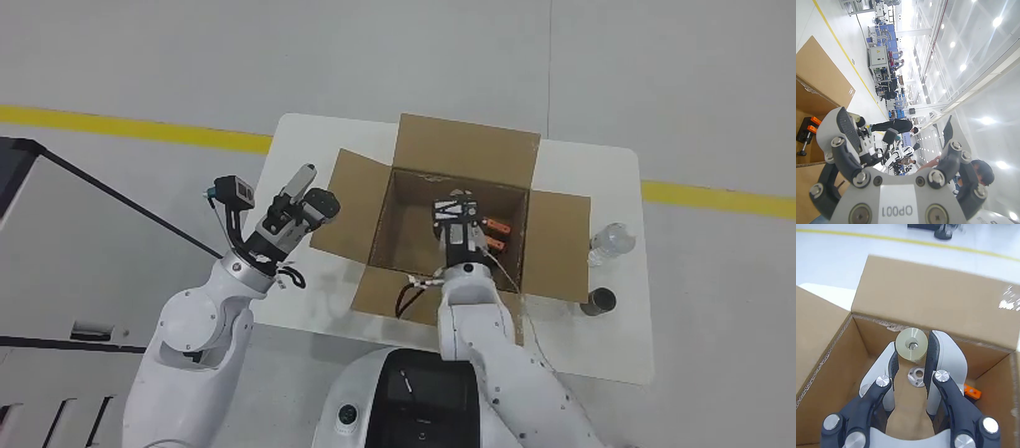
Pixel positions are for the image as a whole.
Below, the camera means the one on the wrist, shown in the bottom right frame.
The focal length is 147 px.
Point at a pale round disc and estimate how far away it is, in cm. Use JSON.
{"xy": [911, 352], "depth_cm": 12.1}
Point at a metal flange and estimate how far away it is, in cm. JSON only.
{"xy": [916, 377], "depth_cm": 36.4}
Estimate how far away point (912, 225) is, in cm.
202.1
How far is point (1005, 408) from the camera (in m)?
0.23
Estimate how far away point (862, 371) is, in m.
0.37
